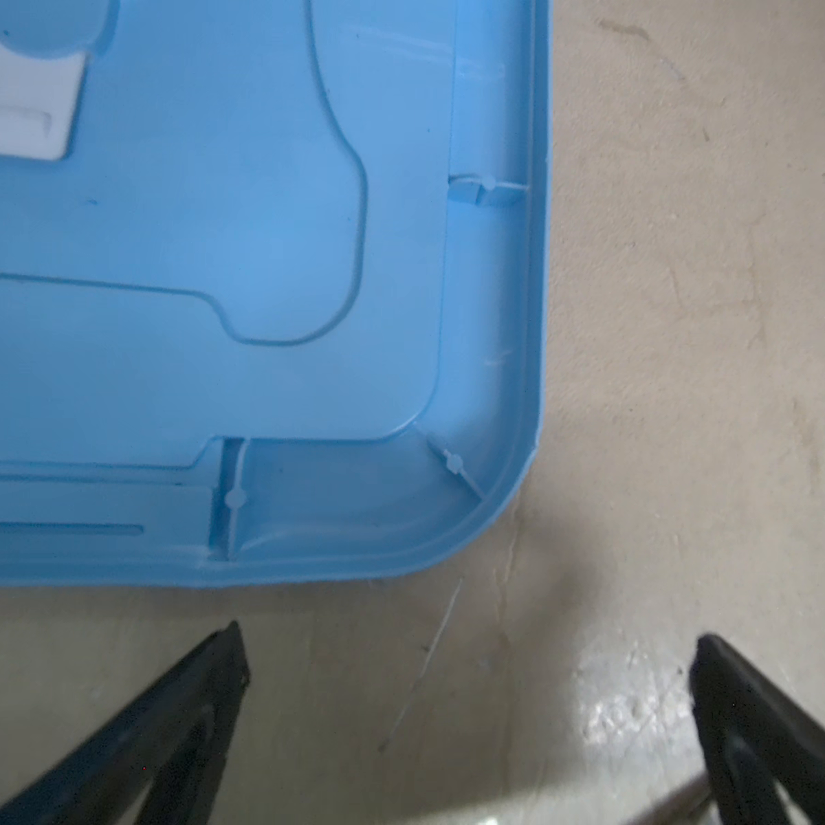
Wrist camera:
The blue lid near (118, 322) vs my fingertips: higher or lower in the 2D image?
Higher.
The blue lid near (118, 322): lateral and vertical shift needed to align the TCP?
3.1 in left; 2.2 in up.
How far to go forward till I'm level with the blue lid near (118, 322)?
1.6 in.
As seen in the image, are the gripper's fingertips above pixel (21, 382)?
No.
